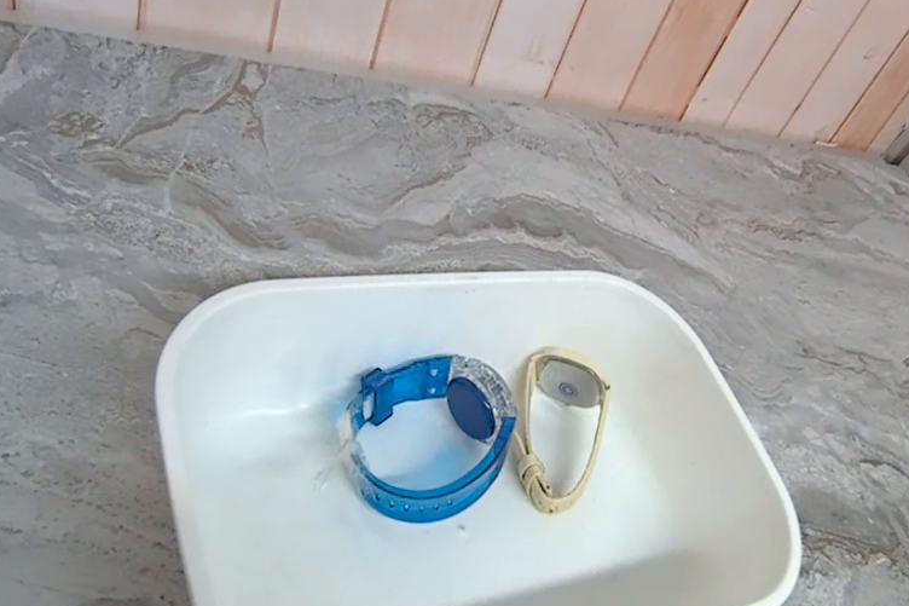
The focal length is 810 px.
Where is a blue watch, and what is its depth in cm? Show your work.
Position in the image: (449, 375)
Opposite edges: (416, 361), (450, 515)
Size in pixels = √((450 − 416)² + (515 − 361)²) = 158 px
True size ≈ 6.7 cm
Distance = focal length × true size ÷ size in pixels = 810 × 6.7 ÷ 158 = 34.3 cm
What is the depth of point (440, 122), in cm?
50.9
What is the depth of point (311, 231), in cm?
41.4
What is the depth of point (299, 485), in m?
0.325
